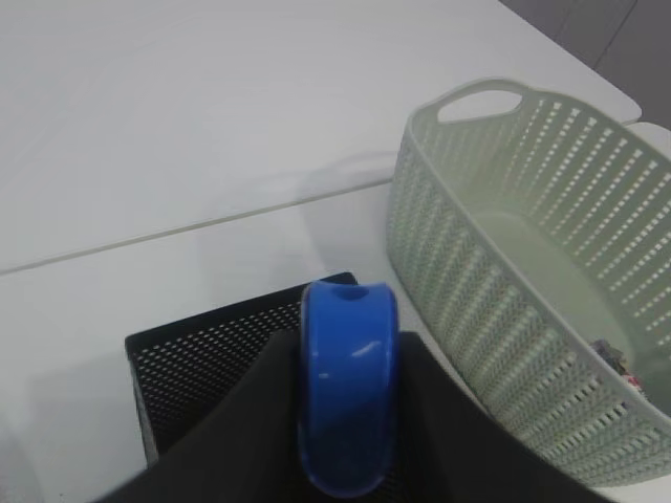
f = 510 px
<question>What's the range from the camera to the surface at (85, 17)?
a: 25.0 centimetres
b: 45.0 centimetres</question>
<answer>b</answer>
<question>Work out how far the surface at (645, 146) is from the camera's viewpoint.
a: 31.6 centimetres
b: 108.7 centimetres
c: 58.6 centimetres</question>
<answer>a</answer>
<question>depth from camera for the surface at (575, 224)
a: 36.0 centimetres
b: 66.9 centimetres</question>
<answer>a</answer>
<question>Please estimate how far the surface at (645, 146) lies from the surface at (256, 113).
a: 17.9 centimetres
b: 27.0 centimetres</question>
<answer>b</answer>
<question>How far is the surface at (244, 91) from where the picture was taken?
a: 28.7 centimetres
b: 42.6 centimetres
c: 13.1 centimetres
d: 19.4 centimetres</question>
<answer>b</answer>
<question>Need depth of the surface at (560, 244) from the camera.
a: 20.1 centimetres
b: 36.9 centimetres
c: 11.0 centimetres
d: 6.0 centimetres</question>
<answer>b</answer>
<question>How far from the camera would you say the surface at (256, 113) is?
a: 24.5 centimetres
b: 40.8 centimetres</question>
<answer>b</answer>
